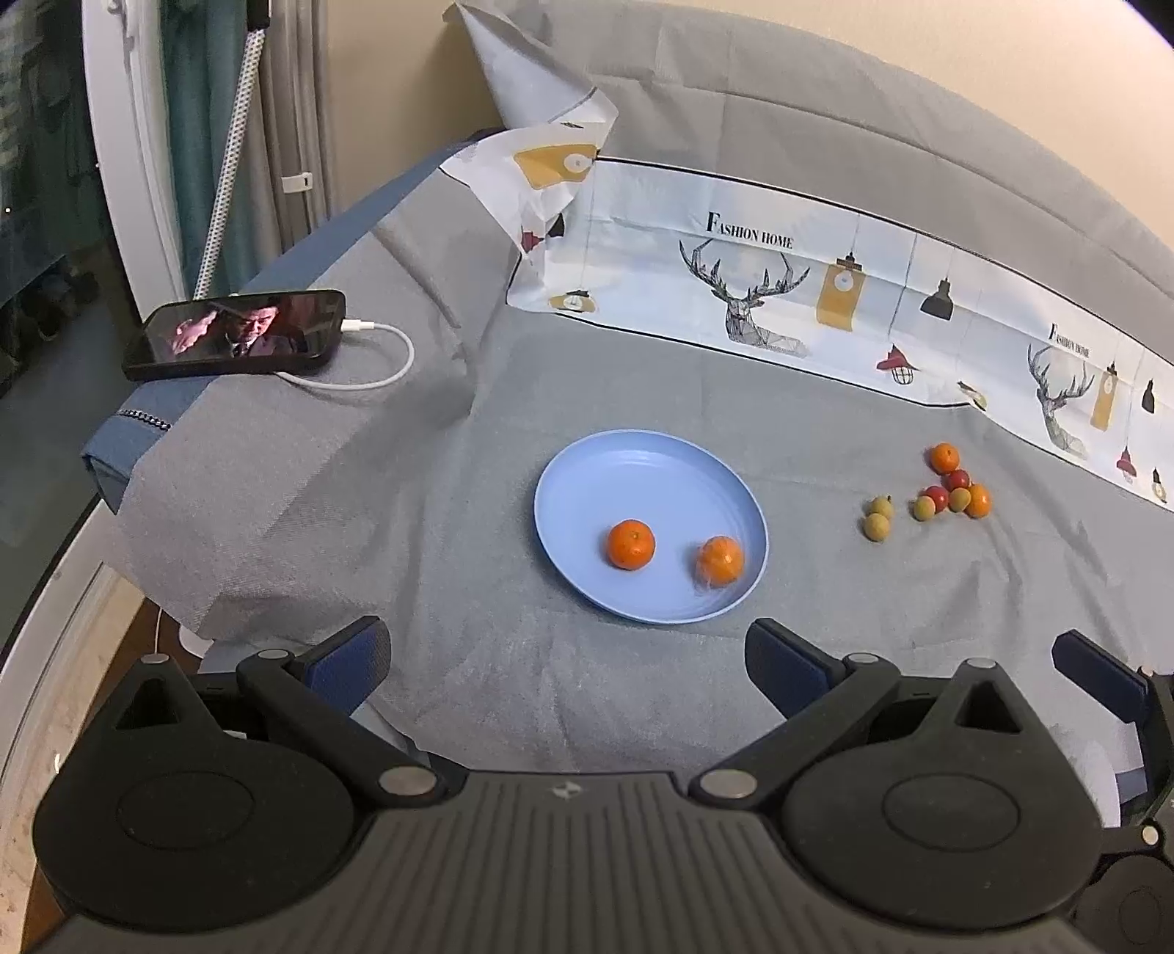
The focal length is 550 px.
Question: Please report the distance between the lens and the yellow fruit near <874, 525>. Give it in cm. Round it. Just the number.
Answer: 47

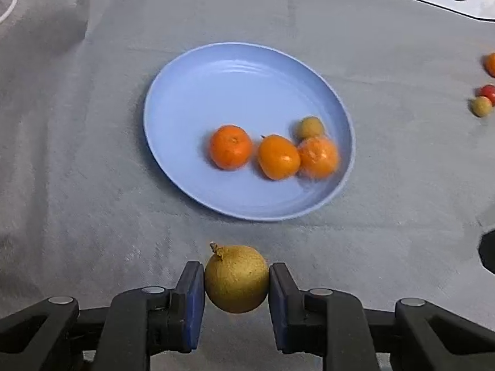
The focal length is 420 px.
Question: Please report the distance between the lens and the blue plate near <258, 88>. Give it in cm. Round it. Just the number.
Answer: 42

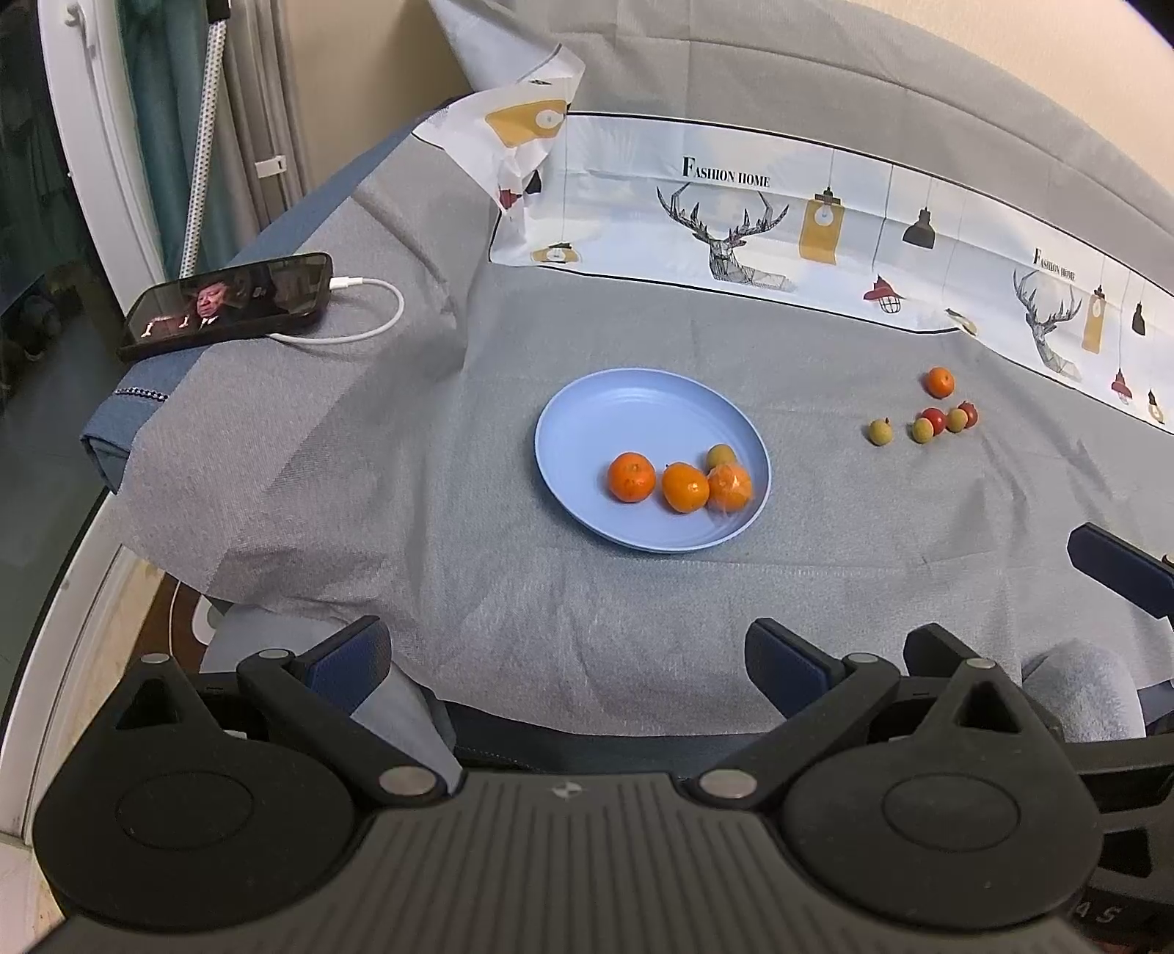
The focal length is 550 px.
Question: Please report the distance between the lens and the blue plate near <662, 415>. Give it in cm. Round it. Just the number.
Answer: 48

